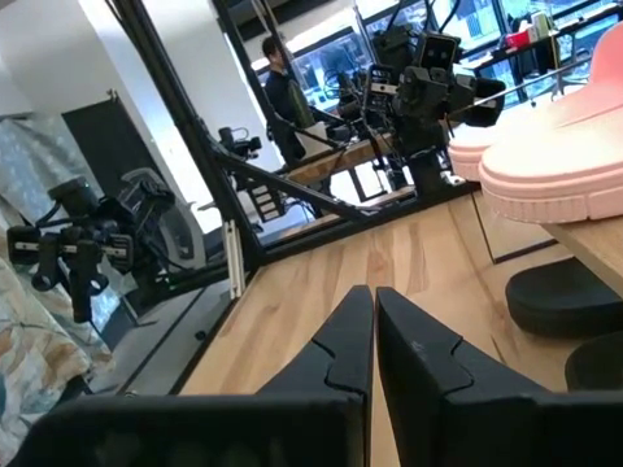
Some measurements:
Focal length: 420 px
Question: Out of the surface at (14,405) and the surface at (275,371), which is closer in?
Answer: surface at (275,371)

Question: Depth reading at the surface at (593,326)? Use mm. Number only.
Answer: 299

Question: From the camera, how far is the surface at (502,226)? Use mm. Number only.
Answer: 547

Question: What distance is there between the surface at (502,226) and the surface at (593,326)? Use mm. Number only.
Answer: 264

Question: I want to know how far the surface at (275,371) is from the surface at (239,166). Use mm. Number only.
Answer: 418

Question: the depth at the surface at (117,178)? Use mm. Number only.
Answer: 3133

Question: Work out how far the surface at (336,340) is from the camera's viewpoint. Use mm. Number only.
Answer: 73

Question: Tell me if the surface at (239,166) is nearer to the camera than 2000 mm. Answer yes or no.
Answer: yes

